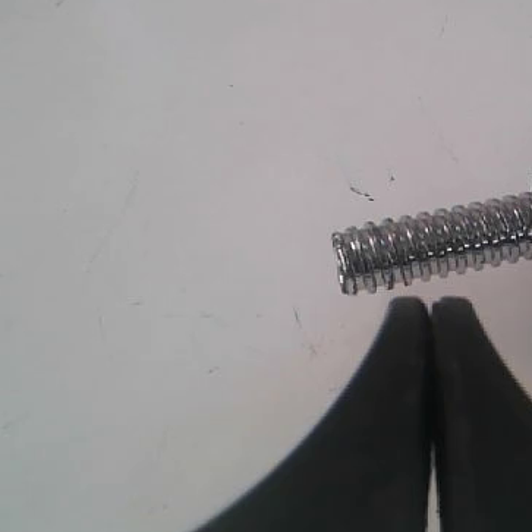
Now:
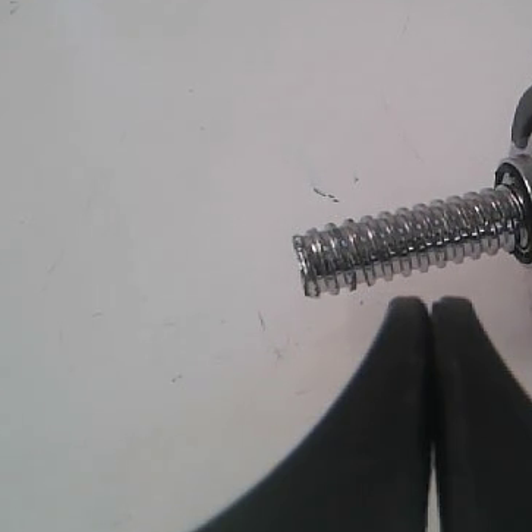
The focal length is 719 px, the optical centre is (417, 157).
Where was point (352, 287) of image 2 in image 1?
[389, 287]
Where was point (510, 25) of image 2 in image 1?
out of view
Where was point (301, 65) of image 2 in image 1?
[339, 65]
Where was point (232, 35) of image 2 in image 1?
[272, 34]
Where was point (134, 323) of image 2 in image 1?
[172, 313]
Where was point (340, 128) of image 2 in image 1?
[377, 128]
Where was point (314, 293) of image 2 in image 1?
[352, 291]
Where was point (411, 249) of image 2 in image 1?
[449, 251]
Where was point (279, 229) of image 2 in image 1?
[315, 226]
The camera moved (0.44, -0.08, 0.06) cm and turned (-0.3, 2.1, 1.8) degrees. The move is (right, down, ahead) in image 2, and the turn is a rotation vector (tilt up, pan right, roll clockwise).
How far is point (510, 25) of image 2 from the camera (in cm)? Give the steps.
Match in image 1: out of view, so can't triangulate
Depth: about 41.7 cm
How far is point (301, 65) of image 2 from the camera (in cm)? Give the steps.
Match in image 1: (339, 65)
Lens distortion: small
Corrected for the turn = (339, 65) rotated by (0.3, -2.1, -1.8) degrees = (309, 64)
Shift in x = 309 - 301 = 8 px, too small to triangulate
Depth: about 38.6 cm
